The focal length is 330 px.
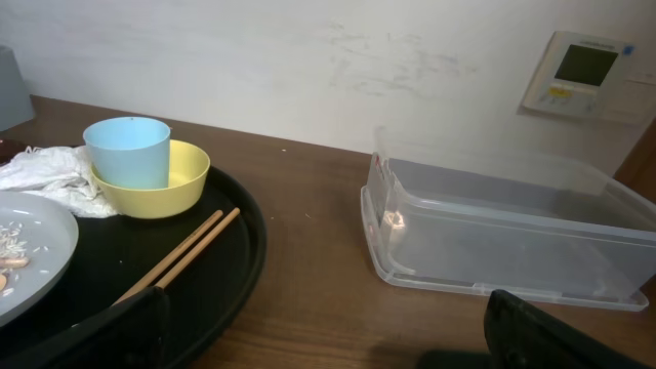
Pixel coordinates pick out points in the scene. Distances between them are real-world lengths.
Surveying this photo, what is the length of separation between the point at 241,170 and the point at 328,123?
0.195 meters

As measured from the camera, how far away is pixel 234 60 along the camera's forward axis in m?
0.557

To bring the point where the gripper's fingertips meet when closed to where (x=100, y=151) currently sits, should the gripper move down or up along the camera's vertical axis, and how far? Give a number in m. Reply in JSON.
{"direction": "up", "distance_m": 0.065}

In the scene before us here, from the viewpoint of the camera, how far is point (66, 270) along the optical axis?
0.285 meters

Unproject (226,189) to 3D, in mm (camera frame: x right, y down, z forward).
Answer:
(-123, 7, 415)

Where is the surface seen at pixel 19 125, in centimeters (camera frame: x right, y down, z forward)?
(-45.4, -8.6, 49.1)

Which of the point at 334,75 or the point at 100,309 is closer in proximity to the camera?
the point at 100,309

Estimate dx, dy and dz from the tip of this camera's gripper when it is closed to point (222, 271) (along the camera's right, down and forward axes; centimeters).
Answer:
(-9.6, 4.8, 21.9)

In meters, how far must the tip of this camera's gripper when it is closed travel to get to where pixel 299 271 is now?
0.250

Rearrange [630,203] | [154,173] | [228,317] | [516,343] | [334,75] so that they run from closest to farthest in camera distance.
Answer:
[516,343]
[228,317]
[154,173]
[630,203]
[334,75]

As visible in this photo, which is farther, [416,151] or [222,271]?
[416,151]

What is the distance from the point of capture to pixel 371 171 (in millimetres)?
411

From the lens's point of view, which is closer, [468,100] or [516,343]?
[516,343]

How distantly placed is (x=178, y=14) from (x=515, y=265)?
584 mm

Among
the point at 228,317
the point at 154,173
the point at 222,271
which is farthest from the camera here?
the point at 154,173

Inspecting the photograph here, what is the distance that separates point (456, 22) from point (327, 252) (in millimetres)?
416

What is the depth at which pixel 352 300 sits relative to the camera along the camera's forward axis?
1.035 feet

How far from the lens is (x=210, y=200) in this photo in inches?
15.89

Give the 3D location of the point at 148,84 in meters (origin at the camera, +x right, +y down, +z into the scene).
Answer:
(-0.311, -0.174, 0.582)

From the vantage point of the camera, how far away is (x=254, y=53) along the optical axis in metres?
0.551

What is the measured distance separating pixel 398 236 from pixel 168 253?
0.733 feet

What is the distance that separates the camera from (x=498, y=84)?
0.564m

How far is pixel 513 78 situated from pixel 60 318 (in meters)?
0.664

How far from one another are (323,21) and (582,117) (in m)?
0.486

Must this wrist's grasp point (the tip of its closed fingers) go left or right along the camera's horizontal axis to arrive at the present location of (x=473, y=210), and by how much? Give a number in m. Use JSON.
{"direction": "right", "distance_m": 0.130}

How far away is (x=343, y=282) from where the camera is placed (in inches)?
13.13

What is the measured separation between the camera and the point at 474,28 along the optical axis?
52.2cm
